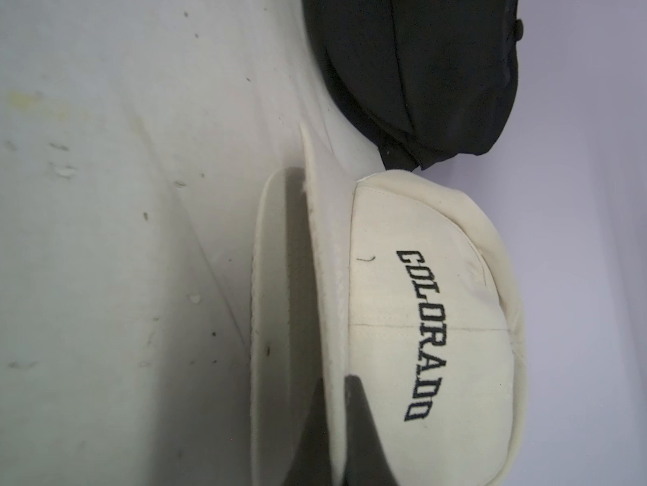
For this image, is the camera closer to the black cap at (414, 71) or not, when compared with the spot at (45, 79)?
no
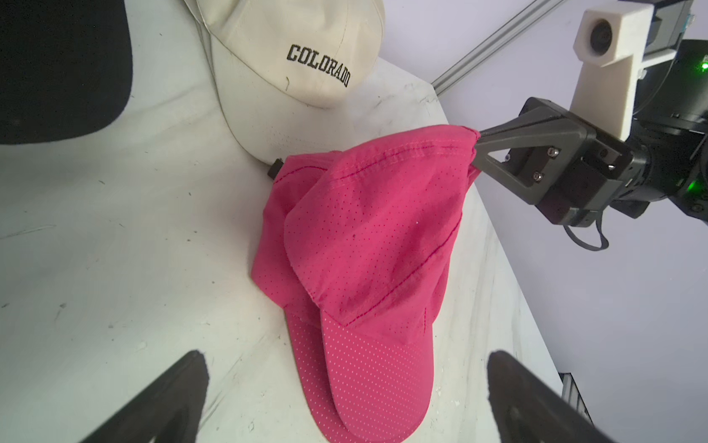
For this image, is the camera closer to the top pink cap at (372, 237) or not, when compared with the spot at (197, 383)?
no
